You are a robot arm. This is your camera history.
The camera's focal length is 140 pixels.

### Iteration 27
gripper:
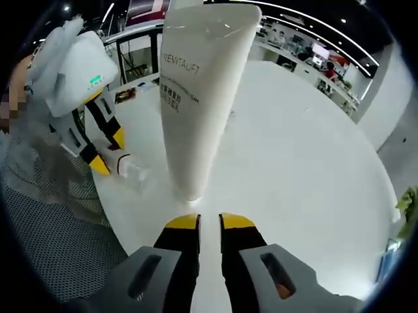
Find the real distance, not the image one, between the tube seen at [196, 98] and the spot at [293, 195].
22.0 cm
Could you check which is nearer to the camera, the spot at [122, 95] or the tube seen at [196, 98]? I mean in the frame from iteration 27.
the tube seen at [196, 98]
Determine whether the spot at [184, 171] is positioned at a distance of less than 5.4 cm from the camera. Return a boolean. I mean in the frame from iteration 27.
false

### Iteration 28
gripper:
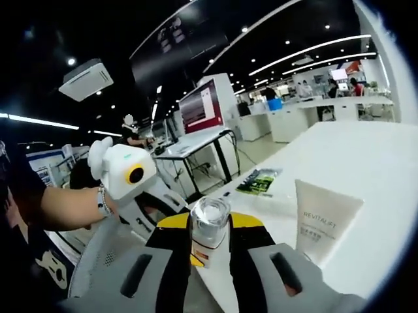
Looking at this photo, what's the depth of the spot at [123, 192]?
13.7 cm
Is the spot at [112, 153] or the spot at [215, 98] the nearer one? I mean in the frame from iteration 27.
the spot at [215, 98]

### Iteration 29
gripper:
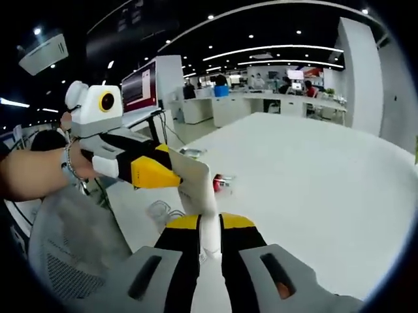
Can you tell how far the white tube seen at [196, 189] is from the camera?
11.4 cm
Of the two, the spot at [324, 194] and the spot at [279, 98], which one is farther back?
the spot at [279, 98]
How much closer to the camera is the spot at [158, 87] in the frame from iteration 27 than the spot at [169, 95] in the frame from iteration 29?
366.1 cm
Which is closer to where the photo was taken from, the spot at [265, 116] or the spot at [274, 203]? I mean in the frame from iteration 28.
the spot at [274, 203]
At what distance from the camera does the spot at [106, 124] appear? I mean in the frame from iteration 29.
14.4 cm
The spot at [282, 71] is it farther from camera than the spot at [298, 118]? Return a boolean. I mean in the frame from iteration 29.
true
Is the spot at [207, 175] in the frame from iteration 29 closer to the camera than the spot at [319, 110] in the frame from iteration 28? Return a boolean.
true
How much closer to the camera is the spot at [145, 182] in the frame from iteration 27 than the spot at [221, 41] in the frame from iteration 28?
24.9 cm
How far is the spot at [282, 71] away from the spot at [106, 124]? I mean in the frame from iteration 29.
615.7 cm
